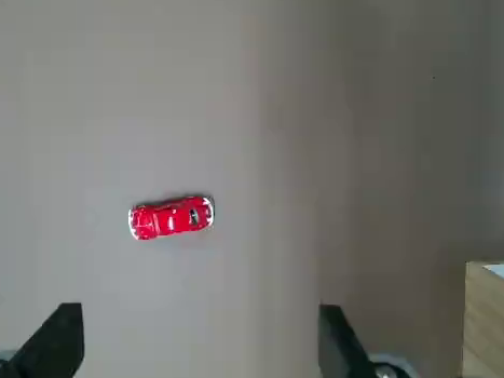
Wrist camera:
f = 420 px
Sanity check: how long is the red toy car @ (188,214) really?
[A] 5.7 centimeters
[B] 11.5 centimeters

B

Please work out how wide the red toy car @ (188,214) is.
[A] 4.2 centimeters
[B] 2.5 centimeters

A

